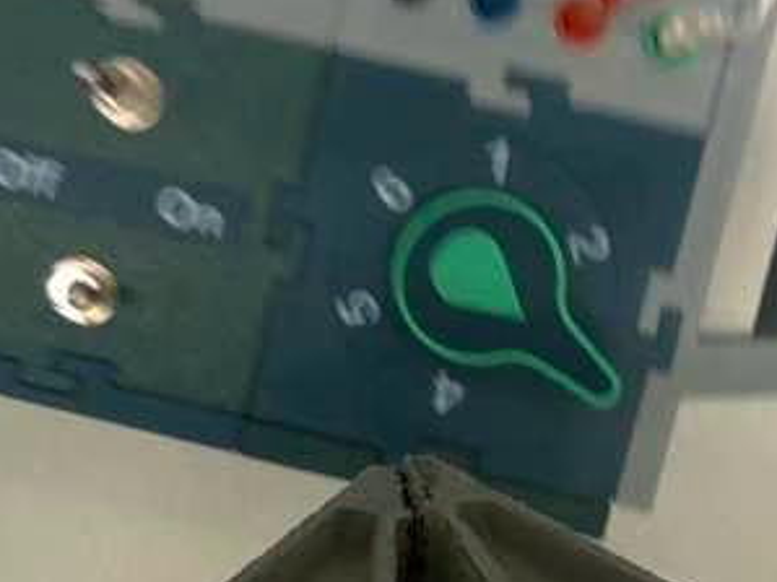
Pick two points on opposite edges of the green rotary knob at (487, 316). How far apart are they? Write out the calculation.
Physical span ≈ 3.8 cm
Edge pixels: (423, 345), (568, 282)
Span in the image = √((568 - 423)² + (345 - 282)²) = 158 px
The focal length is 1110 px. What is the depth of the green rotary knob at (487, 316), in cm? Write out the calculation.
Depth = focal length × physical span / span in the image = 1110 × 3.8 / 158 = 26.7 cm
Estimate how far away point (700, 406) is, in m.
0.371
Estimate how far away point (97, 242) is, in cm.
29.3
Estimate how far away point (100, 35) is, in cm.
29.1
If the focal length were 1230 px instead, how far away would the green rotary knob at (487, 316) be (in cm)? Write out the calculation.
Depth = focal length × physical span / span in the image = 1230 × 3.8 / 158 = 29.6 cm
